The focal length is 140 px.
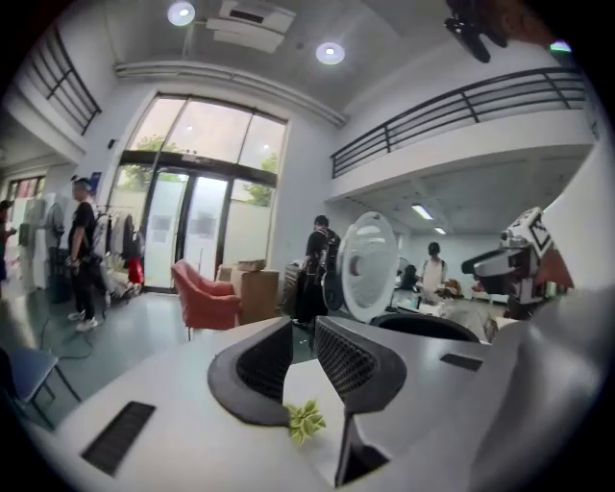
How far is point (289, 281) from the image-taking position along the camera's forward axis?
7.930ft

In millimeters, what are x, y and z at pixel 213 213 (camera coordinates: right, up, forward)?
(-1778, 664, 2558)

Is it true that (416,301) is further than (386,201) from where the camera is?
No

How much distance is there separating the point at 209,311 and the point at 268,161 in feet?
10.613

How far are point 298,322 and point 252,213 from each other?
7.531 ft

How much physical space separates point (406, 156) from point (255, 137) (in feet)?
10.496

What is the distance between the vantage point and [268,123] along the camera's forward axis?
3.001 meters

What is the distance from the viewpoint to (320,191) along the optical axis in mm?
3424

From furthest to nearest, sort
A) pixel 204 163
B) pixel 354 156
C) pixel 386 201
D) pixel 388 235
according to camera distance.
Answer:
pixel 386 201 > pixel 354 156 > pixel 204 163 > pixel 388 235

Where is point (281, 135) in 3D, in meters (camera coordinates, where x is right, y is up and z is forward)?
(-0.592, 2.912, 3.177)

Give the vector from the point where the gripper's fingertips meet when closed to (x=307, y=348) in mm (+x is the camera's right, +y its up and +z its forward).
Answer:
(40, -1155, 1417)

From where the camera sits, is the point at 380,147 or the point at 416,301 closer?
the point at 416,301

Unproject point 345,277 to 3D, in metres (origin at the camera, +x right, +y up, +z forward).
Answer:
(0.079, -0.057, 0.268)

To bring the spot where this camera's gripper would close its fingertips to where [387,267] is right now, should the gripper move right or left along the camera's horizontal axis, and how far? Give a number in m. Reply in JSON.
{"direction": "right", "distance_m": 0.233}

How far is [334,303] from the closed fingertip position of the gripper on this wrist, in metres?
1.637

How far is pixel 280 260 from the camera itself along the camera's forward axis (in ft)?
9.699

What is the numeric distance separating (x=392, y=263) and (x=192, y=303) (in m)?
1.499

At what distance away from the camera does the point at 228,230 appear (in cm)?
270.7

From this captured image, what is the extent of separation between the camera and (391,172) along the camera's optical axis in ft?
6.571

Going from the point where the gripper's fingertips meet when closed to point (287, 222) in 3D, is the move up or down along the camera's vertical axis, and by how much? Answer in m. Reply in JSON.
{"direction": "up", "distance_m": 0.584}

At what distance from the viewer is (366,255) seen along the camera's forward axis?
1.068 ft

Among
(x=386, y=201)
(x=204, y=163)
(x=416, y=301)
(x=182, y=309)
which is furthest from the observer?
(x=386, y=201)

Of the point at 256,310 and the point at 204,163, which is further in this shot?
the point at 204,163

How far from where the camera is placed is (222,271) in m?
2.225

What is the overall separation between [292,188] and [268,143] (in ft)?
4.480

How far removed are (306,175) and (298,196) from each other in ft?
1.977

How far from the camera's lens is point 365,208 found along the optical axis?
4235 millimetres
